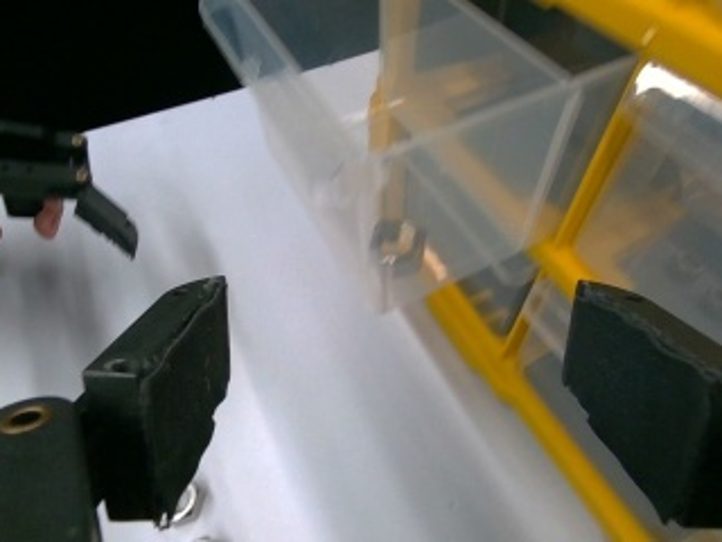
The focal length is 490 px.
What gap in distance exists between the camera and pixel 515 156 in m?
0.146

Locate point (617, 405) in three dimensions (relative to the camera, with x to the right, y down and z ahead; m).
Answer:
(0.043, 0.023, 0.084)

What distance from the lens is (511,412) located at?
0.290 metres

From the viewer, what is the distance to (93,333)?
318 millimetres

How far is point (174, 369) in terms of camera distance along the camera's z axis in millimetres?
71

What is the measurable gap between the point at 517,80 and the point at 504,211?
43 mm

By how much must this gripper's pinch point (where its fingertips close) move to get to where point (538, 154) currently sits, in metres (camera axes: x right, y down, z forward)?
(0.048, -0.042, 0.038)

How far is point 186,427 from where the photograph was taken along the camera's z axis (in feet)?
0.246

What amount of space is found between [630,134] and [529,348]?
0.137 m

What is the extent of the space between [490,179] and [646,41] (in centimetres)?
5.2

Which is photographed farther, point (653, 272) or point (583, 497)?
point (583, 497)

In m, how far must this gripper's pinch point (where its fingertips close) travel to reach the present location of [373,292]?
0.061

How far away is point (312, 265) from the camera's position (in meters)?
0.353

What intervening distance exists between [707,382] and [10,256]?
0.419 metres

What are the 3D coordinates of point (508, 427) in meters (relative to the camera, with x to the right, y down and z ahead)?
(0.085, 0.090, 0.284)

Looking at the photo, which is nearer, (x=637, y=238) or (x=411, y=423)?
(x=637, y=238)

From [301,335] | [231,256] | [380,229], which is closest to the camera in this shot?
[380,229]

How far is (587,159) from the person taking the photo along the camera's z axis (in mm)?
163

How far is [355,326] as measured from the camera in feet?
1.060

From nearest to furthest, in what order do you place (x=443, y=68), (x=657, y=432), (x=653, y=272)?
(x=657, y=432), (x=653, y=272), (x=443, y=68)

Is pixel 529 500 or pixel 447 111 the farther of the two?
pixel 529 500

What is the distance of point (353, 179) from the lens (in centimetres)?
13.2

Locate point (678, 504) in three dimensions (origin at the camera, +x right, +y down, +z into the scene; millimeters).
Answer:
(46, 34, 71)

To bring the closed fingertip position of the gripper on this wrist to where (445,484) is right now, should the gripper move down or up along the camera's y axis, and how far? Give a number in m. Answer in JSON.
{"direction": "down", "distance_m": 0.109}

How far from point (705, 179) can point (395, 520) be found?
21.0 cm

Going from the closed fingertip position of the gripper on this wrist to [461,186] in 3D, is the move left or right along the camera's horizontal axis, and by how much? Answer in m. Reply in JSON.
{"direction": "right", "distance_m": 0.023}

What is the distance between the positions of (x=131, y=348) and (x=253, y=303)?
0.880 ft
